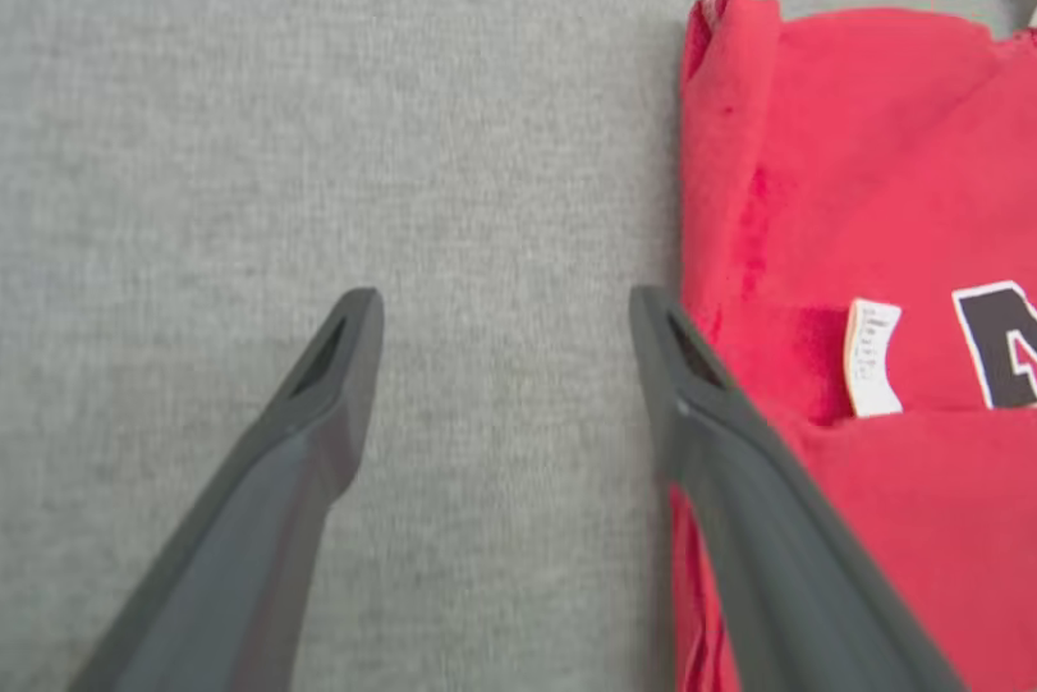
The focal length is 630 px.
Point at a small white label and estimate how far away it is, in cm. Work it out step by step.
Pixel: (876, 316)
Endpoints: (872, 302), (873, 414)
Size in the image = sqrt((873 - 872)**2 + (414 - 302)**2) = 112 px
Physical size ~ 3.2 cm
Distance from the camera = focal length * physical size / size in the image = 630 * 3.2 / 112 = 18.0 cm
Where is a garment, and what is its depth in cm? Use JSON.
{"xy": [950, 184], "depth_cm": 21.8}
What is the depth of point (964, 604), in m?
0.166
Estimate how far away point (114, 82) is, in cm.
14.4
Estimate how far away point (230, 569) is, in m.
0.060
